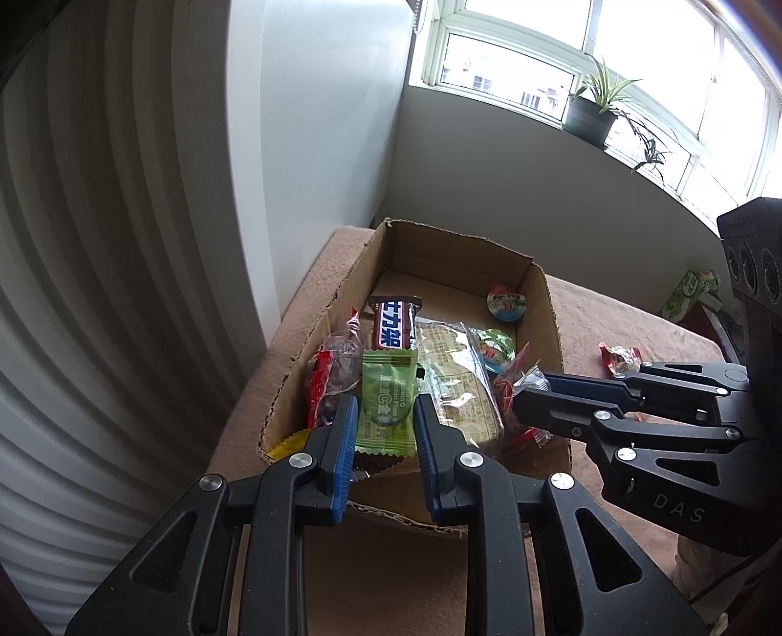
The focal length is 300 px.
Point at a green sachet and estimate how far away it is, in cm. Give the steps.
Position in the image: (384, 431)
Edge pixels: (385, 454), (386, 349)
Size in pixels = √((386 - 385)² + (454 - 349)²) = 105 px
Actual size ≈ 4.5 cm
Depth = focal length × actual size / size in pixels = 300 × 4.5 / 105 = 12.9 cm
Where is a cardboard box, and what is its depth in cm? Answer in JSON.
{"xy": [452, 270], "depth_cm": 31.6}
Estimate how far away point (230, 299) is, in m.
0.204
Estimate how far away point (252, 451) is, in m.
0.185
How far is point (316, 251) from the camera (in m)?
0.340
